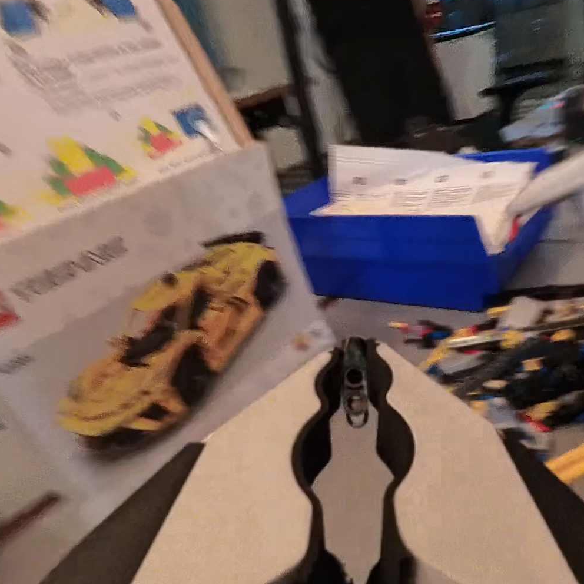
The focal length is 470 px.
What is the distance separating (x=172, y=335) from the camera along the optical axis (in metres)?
0.372

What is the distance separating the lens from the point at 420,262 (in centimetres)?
47.9

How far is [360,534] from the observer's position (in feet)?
0.869

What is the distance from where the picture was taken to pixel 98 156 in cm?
41.2

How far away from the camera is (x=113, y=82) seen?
437 mm

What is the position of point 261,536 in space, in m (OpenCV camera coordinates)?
(-0.005, 0.039, 0.070)

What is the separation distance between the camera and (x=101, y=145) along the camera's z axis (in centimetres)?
41.6

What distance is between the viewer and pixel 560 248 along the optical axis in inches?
21.55

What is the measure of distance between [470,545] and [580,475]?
25.2cm

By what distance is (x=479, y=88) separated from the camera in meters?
5.065

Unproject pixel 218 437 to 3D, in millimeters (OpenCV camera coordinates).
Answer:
(-15, 31, 95)

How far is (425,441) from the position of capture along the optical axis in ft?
0.290

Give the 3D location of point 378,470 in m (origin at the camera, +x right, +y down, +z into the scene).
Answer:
(0.061, 0.127, 0.310)
